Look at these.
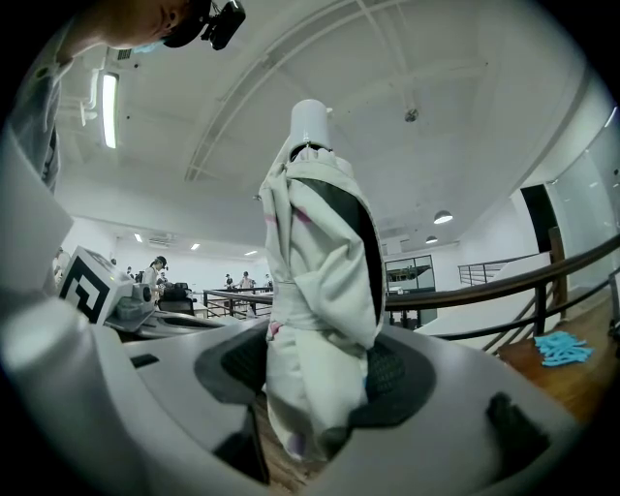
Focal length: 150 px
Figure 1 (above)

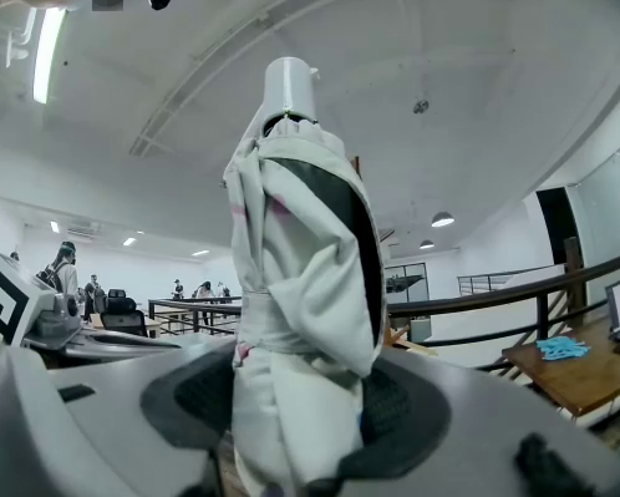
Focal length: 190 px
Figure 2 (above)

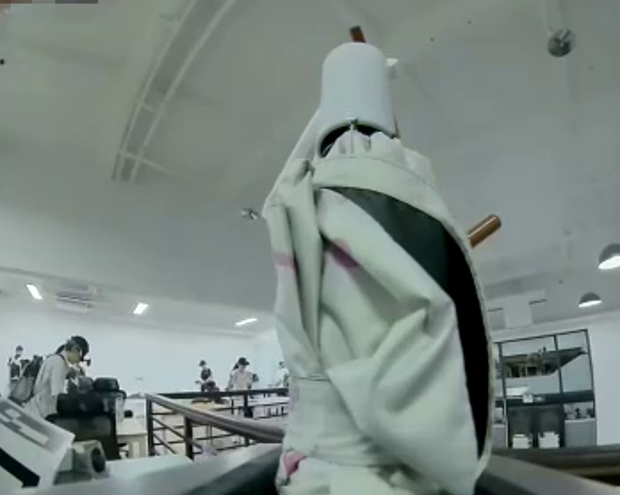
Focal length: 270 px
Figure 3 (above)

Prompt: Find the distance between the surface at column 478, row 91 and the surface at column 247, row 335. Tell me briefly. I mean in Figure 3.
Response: Estimated: 5.87 m.

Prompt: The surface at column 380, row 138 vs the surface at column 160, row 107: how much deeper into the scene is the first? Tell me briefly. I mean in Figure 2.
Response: Approximately 1.48 m.

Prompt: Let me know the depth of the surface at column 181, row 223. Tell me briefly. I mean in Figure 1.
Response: The depth is 2.74 m.

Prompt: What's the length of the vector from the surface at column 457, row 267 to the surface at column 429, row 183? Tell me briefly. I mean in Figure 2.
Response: Roughly 3.79 m in a straight line.

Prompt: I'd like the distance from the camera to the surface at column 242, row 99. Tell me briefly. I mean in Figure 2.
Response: It's about 2.13 m away.

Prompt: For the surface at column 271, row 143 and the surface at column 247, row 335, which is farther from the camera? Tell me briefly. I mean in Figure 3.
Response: That's the surface at column 247, row 335.

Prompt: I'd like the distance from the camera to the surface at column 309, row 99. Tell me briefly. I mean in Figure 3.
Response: Estimated at 2.65 m.

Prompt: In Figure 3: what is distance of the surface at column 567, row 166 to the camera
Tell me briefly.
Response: Somewhere near 2.70 m.

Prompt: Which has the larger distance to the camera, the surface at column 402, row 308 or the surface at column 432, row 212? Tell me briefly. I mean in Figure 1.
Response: The surface at column 432, row 212 is the more distant one.

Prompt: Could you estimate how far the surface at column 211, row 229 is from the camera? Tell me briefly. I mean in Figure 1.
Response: 3.37 m.

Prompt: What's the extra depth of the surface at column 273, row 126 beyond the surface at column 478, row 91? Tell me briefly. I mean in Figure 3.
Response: About 0.69 m.

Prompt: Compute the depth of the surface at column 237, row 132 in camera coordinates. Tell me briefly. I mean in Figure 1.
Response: Looks like 2.08 m.

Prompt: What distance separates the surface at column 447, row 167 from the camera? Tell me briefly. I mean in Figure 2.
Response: Its depth is about 3.88 m.

